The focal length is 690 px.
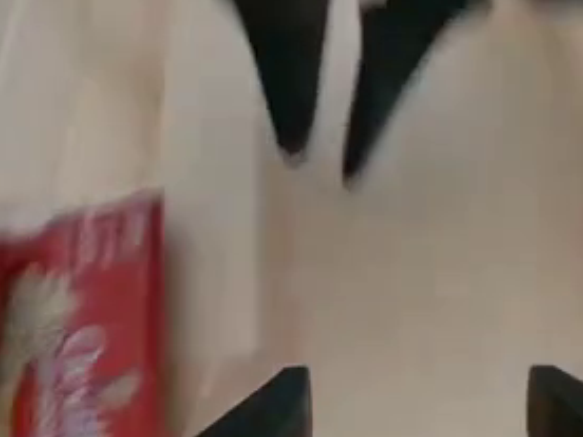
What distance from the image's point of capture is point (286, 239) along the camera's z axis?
0.273 meters

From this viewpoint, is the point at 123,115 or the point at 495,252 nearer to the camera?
the point at 495,252

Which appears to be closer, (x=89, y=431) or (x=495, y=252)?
(x=89, y=431)

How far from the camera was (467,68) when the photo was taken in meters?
0.303

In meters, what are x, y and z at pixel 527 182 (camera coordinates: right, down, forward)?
(0.092, -0.014, 0.261)

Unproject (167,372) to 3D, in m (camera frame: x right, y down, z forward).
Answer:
(-0.044, 0.056, 0.250)

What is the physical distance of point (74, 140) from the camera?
1.102ft

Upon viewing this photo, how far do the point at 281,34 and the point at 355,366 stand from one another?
11.5cm

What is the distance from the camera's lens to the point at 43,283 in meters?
0.264

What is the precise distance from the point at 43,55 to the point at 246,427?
0.341 m

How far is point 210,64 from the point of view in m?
0.345

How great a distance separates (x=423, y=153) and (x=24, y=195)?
179 millimetres

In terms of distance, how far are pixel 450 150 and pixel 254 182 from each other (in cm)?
8.3

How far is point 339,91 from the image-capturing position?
31.3 cm

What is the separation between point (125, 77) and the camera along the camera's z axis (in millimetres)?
354

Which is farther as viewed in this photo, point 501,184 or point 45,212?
point 45,212

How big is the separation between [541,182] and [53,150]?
22.0cm

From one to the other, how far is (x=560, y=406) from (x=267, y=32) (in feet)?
0.578

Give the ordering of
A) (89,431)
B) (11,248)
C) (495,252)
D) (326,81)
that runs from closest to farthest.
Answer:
1. (89,431)
2. (495,252)
3. (11,248)
4. (326,81)

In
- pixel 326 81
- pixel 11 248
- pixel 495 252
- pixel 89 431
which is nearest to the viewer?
pixel 89 431

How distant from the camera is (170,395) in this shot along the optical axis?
24.5 cm

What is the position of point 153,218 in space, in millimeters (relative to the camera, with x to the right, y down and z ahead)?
(-50, 1, 263)

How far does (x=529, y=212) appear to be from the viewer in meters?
0.253
